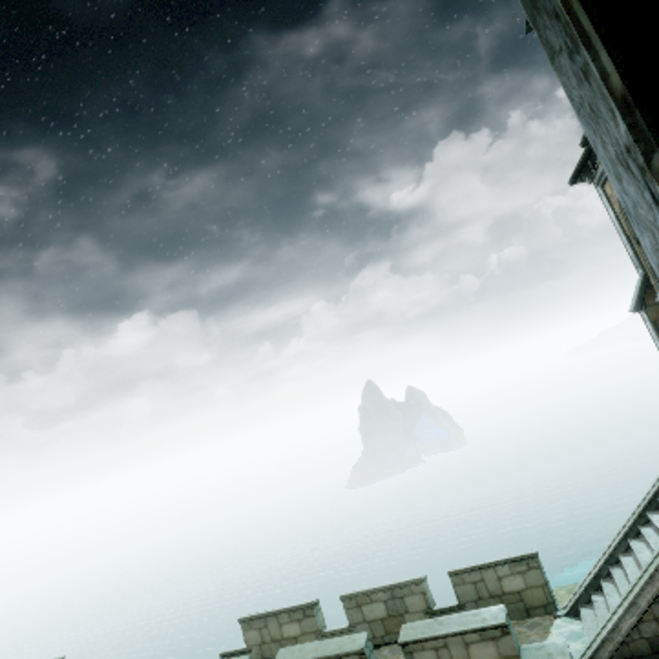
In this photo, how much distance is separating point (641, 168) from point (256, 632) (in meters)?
18.9

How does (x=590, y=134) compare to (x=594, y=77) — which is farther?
(x=590, y=134)

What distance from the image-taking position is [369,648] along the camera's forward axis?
43.9 feet

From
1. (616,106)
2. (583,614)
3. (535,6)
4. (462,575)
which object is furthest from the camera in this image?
(462,575)

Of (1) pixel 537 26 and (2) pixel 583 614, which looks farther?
(2) pixel 583 614

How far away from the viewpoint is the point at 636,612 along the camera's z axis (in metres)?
12.0

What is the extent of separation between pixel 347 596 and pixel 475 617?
16.0 feet

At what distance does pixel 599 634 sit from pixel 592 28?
14.0 m

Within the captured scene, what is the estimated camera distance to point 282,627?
17.2 meters

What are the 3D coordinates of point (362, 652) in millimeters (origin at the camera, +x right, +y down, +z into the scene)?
(574, 6729, 13039)

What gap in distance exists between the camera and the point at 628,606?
1203cm

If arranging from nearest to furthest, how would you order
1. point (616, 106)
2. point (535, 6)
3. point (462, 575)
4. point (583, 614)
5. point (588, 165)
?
point (616, 106)
point (535, 6)
point (583, 614)
point (462, 575)
point (588, 165)

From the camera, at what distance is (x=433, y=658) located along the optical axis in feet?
41.6

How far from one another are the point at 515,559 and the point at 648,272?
398 inches

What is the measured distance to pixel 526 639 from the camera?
14389 mm

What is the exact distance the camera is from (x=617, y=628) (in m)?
12.1

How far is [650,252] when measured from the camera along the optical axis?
1.10 meters

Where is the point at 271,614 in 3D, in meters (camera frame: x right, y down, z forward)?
(-1.81, 8.03, 17.30)

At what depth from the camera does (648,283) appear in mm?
19749

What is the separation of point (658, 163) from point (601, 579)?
1600 cm

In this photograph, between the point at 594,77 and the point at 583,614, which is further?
the point at 583,614

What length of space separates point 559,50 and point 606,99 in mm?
203

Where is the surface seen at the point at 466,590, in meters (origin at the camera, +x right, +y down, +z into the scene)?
(3.32, 6.50, 15.81)
